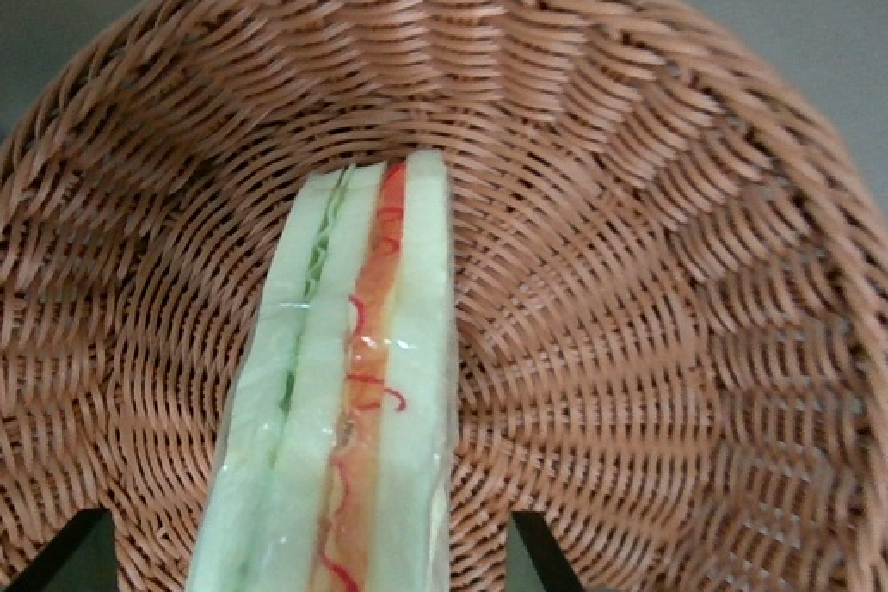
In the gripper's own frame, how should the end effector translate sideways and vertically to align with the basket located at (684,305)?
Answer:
right: 11.7cm, up: 4.3cm
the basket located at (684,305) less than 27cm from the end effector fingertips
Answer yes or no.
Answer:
yes
